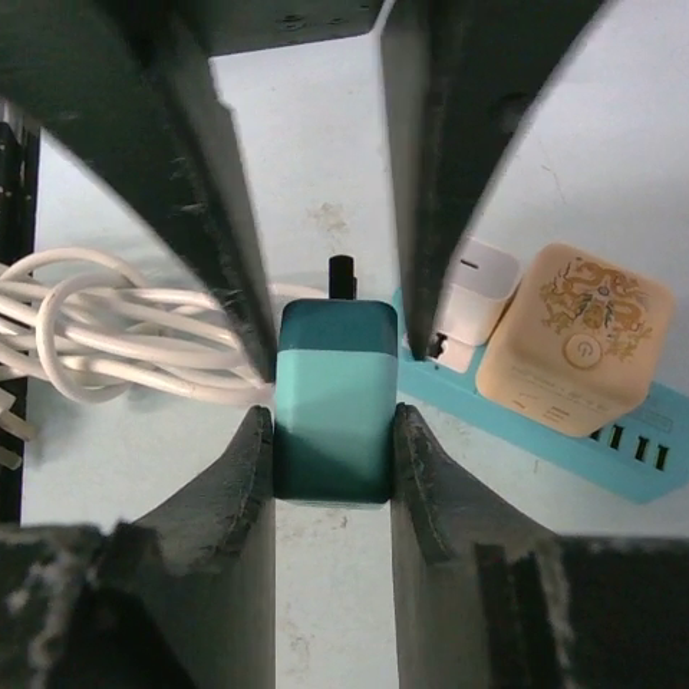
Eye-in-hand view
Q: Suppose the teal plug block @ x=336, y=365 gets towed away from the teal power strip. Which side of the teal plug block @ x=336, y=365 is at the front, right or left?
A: left
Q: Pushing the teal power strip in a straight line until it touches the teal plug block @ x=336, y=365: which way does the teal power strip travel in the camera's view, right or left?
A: left
